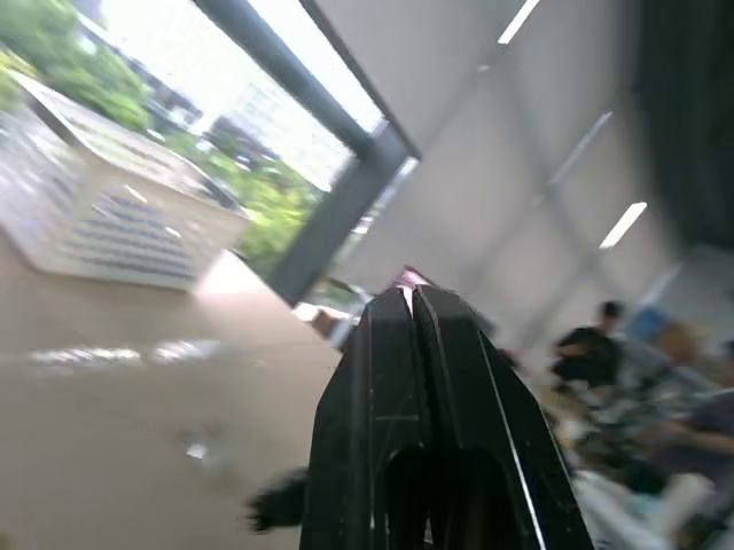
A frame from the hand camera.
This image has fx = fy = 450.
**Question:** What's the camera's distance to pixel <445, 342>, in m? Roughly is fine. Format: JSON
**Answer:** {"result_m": 0.07}

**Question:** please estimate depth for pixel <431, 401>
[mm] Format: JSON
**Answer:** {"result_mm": 64}

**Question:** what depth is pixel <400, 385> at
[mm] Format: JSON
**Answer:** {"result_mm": 64}

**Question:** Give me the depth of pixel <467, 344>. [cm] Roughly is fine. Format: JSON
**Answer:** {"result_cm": 7}

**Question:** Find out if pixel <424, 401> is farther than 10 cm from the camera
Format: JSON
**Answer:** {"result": false}

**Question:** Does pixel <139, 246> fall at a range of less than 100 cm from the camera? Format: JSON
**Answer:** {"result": true}

